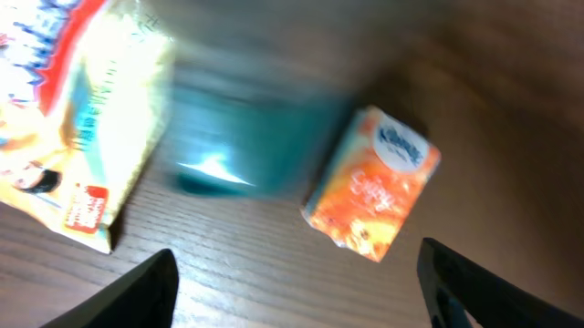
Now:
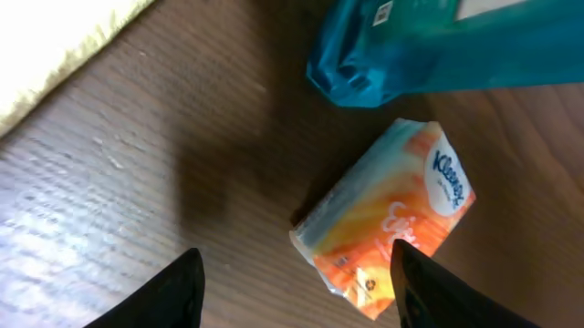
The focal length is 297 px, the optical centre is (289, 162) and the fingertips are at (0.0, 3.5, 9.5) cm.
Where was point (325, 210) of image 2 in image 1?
[318, 190]
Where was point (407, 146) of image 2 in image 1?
[360, 129]
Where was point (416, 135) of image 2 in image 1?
[364, 121]
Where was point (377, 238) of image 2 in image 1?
[352, 199]
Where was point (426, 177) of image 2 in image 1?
[376, 148]
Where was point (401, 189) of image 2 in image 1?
[359, 161]
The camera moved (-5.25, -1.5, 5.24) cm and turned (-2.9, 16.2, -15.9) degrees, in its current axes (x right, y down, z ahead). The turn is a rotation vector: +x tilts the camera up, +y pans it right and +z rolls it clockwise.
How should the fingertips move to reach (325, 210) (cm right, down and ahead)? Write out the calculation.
In image 1: (318, 190)
Lens distortion: small
Without the rotation = (318, 190) rotated by (2.9, -16.2, 15.9) degrees = (228, 171)
Shift in x = 228 - 325 = -97 px
Pixels from centre = 228 - 289 = -61 px
Depth = (focal length * move right - pixels from centre * move ahead) / shift = (297 * (-5.25) - (-61) * 5.24) / (-97) = (-1559.25 - (-319.64)) / (-97) = -1239.61 / (-97) = 12.8 cm
Right of the camera = (x - centre x) * depth / focal length = (325 - 289) * 12.8 / 297 = 1.6 cm
Down from the camera = (y - centre y) * depth / focal length = (210 - 162) * 12.8 / 297 = 2.1 cm
From the fingertips = (right, down, depth) - fingertips = (1.6, 2.1, 12.8) - (0.0, 3.5, 9.5) = (1.6, -1.4, 3.3) cm
Between the fingers? no
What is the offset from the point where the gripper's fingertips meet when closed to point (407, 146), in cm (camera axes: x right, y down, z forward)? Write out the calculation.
In image 1: (360, 129)
Lens distortion: small
Without the rotation = (360, 129) rotated by (2.9, -16.2, 15.9) degrees = (284, 124)
Shift in x = 284 - 407 = -123 px
Pixels from centre = 284 - 289 = -5 px
Depth = (focal length * move right - pixels from centre * move ahead) / shift = (297 * (-5.25) - (-5) * 5.24) / (-123) = (-1559.25 - (-26.2)) / (-123) = -1533.05 / (-123) = 12.5 cm
Right of the camera = (x - centre x) * depth / focal length = (407 - 289) * 12.5 / 297 = 5.0 cm
Down from the camera = (y - centre y) * depth / focal length = (146 - 162) * 12.5 / 297 = -0.7 cm
From the fingertips = (right, down, depth) - fingertips = (5.0, -0.7, 12.5) - (0.0, 3.5, 9.5) = (5.0, -4.2, 3.0) cm
Between the fingers? no
